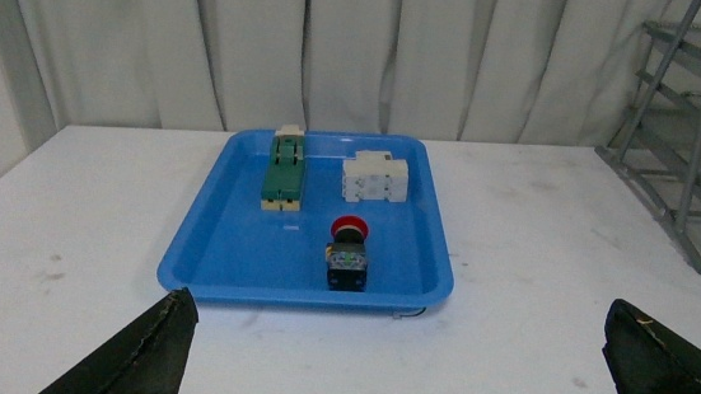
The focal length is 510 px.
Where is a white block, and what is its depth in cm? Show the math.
Position in the image: (375, 178)
Edge pixels: (342, 176), (407, 176)
Size in the image = 407 - 342 = 65 px
Actual size ~ 7.5 cm
Distance from the camera = focal length * actual size / size in the image = 510 * 7.5 / 65 = 58.8 cm
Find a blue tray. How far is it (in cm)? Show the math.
Position in the image: (246, 243)
Edge pixels: (189, 210), (443, 230)
Size in the image = sqrt((443 - 189)**2 + (230 - 210)**2) = 255 px
Actual size ~ 26.2 cm
Distance from the camera = focal length * actual size / size in the image = 510 * 26.2 / 255 = 52.4 cm
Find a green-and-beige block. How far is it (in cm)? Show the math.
Position in the image: (284, 168)
Edge pixels: (268, 167), (304, 171)
Size in the image = sqrt((304 - 268)**2 + (171 - 167)**2) = 36 px
Actual size ~ 4.5 cm
Distance from the camera = focal length * actual size / size in the image = 510 * 4.5 / 36 = 63.8 cm
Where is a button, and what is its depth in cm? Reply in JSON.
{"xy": [349, 252], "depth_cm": 47.5}
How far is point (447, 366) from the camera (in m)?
0.407
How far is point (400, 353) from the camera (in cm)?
41.7
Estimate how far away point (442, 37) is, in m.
0.650
